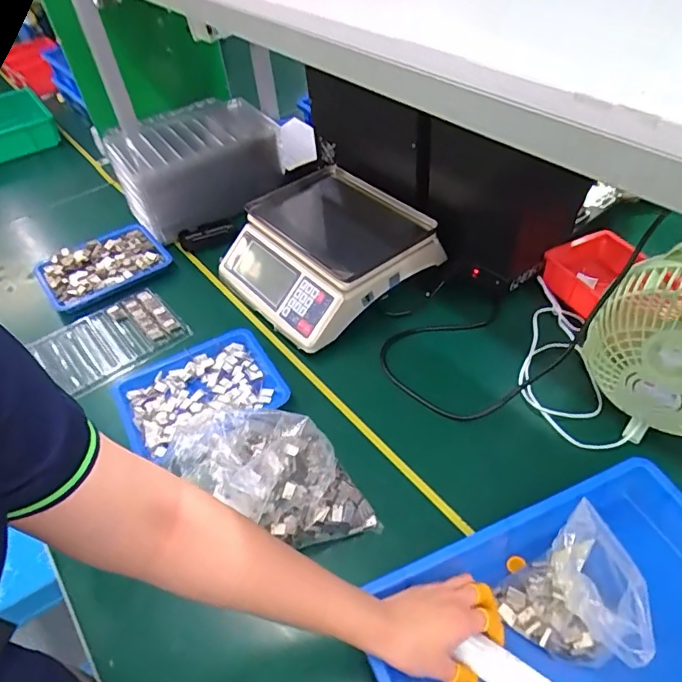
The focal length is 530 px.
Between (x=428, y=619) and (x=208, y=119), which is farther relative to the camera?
(x=208, y=119)

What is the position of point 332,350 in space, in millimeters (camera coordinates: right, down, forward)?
(-13, 14, 825)

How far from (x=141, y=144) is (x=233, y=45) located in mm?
520

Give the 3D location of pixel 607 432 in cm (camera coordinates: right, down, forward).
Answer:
(34.1, 11.7, 68.3)

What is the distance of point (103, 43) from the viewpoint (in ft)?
3.273

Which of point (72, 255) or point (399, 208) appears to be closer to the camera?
point (399, 208)

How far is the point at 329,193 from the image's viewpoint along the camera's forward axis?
98.9cm

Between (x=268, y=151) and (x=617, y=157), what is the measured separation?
887mm

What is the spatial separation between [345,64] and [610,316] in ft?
1.413

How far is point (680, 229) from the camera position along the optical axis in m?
0.562

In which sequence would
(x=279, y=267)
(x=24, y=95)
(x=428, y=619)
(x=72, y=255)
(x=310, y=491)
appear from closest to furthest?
(x=428, y=619)
(x=310, y=491)
(x=279, y=267)
(x=72, y=255)
(x=24, y=95)

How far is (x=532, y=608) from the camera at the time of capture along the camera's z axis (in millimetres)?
528

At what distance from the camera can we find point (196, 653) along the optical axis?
566 millimetres

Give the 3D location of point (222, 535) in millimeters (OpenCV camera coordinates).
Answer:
(-91, 149, 411)

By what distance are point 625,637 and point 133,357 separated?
0.743 metres

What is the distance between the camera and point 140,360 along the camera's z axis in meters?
0.851

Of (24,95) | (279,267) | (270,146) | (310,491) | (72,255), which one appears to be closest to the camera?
(310,491)

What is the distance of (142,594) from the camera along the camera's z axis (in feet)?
1.956

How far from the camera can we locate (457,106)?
41.1 centimetres

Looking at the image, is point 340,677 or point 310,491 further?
point 310,491

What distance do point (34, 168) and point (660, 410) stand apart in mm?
1562

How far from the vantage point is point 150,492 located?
1.228 feet

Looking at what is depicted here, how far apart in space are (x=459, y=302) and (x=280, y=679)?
23.77 inches
